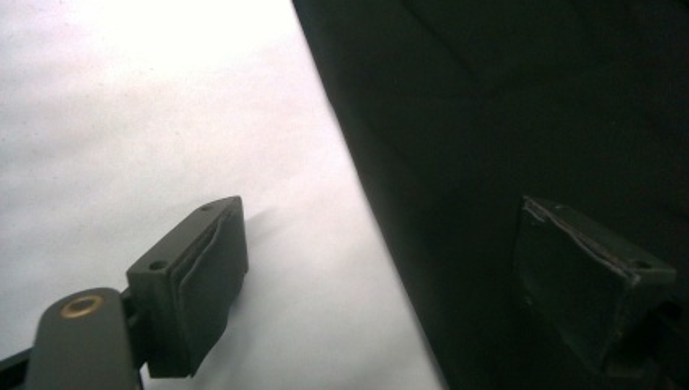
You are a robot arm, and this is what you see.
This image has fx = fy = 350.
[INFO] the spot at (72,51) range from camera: 12.2 centimetres
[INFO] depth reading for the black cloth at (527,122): 13.1 centimetres
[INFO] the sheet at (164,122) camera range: 11.6 centimetres
